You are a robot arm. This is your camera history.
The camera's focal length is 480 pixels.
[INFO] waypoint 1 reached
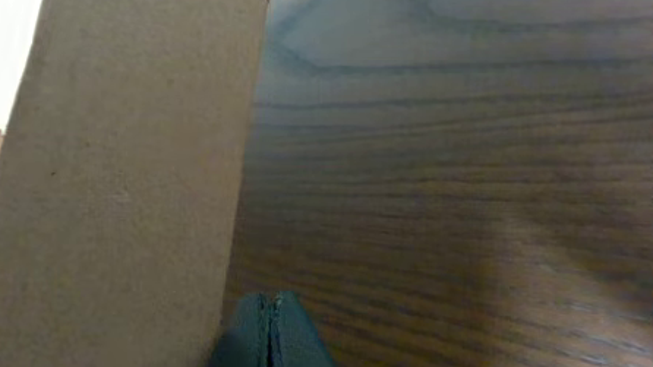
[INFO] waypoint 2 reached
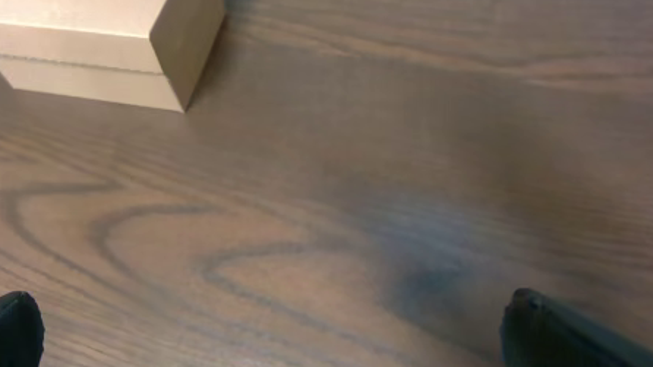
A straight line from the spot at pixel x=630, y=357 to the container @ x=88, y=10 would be 38.3 cm long.
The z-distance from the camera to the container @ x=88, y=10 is 34.0 cm.
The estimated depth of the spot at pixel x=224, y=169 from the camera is 39.2 cm.
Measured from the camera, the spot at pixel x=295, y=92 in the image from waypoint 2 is 42.6 cm away.
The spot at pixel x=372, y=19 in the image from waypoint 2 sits 46.3 cm from the camera.
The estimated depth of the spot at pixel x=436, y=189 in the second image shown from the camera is 38.0 cm.
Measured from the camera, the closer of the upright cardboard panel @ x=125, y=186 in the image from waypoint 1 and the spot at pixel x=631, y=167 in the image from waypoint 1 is the upright cardboard panel @ x=125, y=186 in the image from waypoint 1.
